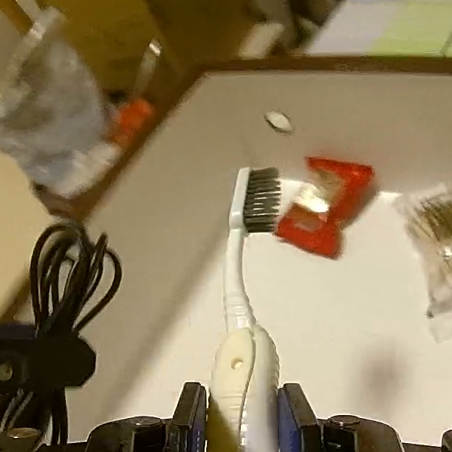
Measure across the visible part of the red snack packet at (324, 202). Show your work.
True size ≈ 4.2 cm
Opposite edges: (300, 192), (353, 215)
Size in the image = √((353 − 300)² + (215 − 192)²) = 58 px
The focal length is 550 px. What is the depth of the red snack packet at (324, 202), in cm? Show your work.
Distance = focal length × true size / size in the image = 550 × 4.2 / 58 = 39.8 cm
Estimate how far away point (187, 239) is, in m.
0.371
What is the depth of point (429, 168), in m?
0.342
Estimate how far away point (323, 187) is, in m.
0.385
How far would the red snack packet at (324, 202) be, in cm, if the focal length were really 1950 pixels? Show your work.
Distance = focal length × true size / size in the image = 1950 × 4.2 / 58 = 141.2 cm
